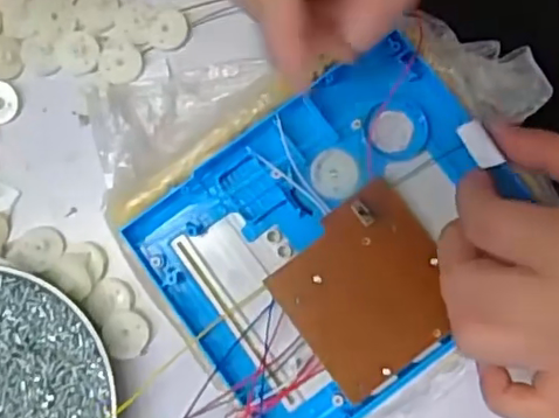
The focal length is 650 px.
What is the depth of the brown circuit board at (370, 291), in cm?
29.9
